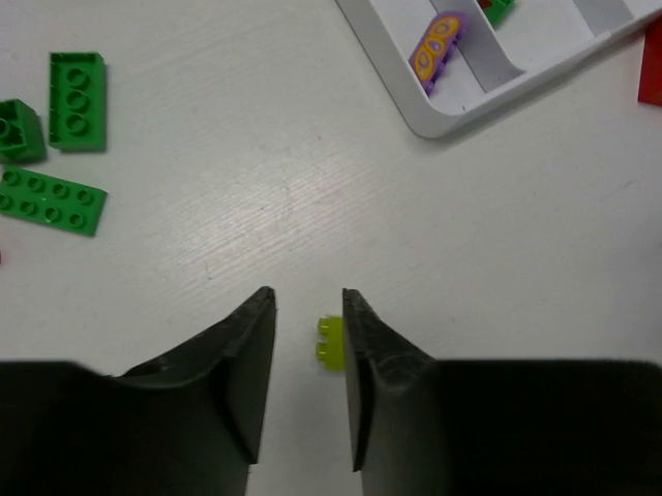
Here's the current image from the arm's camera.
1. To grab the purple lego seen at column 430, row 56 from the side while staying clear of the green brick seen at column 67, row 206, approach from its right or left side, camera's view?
right
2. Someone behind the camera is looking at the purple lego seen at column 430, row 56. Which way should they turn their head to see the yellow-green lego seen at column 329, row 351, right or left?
left
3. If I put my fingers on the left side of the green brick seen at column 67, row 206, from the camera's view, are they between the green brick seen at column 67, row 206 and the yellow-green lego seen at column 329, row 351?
no
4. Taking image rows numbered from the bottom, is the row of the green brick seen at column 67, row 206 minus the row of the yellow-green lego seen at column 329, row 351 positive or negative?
positive
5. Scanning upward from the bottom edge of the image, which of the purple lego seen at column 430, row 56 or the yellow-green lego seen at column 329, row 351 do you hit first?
the yellow-green lego
